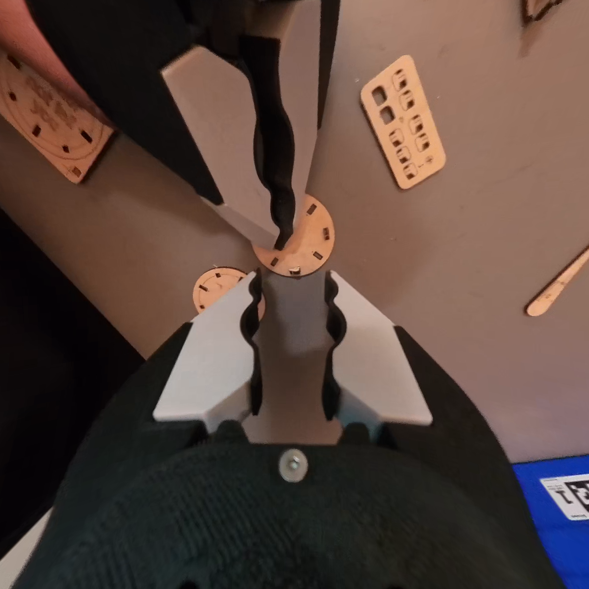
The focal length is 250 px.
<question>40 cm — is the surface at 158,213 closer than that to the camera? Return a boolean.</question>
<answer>True</answer>
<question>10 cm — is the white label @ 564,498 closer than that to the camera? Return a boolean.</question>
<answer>False</answer>
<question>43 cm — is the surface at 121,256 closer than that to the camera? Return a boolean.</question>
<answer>True</answer>
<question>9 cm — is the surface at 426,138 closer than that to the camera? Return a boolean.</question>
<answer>False</answer>
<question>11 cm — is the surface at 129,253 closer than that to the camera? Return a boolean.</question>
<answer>False</answer>
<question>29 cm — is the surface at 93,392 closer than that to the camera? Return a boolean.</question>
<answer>True</answer>
